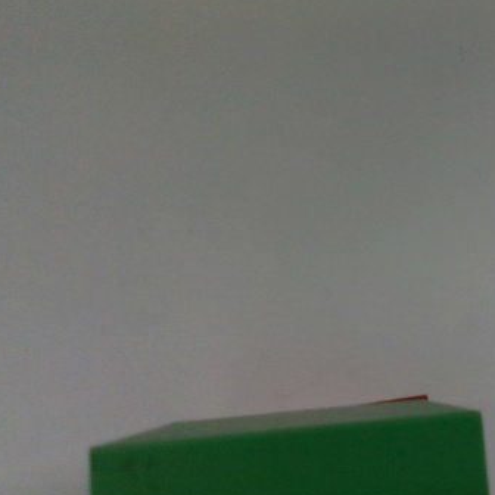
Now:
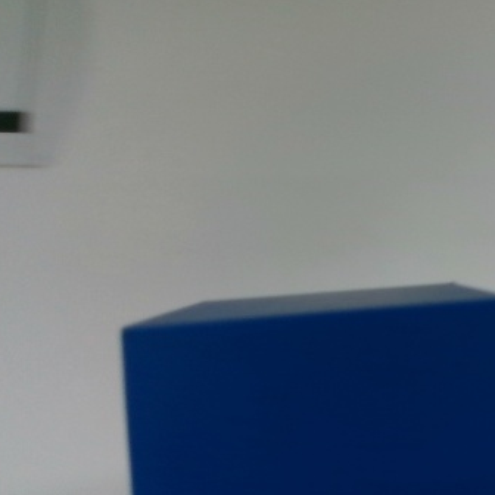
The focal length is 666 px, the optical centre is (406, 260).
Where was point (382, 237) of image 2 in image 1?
[157, 19]
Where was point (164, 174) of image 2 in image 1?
out of view
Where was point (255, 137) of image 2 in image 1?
out of view
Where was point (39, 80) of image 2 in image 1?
out of view
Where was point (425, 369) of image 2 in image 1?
on the gripper
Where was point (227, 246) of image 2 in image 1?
out of view
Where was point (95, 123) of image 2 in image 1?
out of view
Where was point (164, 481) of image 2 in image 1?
on the gripper
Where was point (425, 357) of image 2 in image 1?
on the gripper
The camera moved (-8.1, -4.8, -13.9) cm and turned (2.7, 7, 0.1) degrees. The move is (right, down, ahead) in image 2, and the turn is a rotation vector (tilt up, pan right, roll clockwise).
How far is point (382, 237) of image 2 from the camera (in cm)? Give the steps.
Match in image 1: (157, 19)
Lens distortion: small
With the camera's turn undone = (157, 19) rotated by (-2.7, -7, -0.1) degrees = (64, 42)
Disparity in x = 64 - 382 = -318 px
Pixels from centre = 64 - 406 = -342 px
Depth = (focal length × move right - pixels from centre × move ahead) / disparity = (666 × (-8.1) - (-342) × (-13.9)) / (-318) = (-5394.6 - 4753.8) / (-318) = -10148.4 / (-318) = 31.9 cm
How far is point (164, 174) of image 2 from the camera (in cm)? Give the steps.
Match in image 1: out of view, so can't triangulate
Depth by eye ≈ 31.4 cm
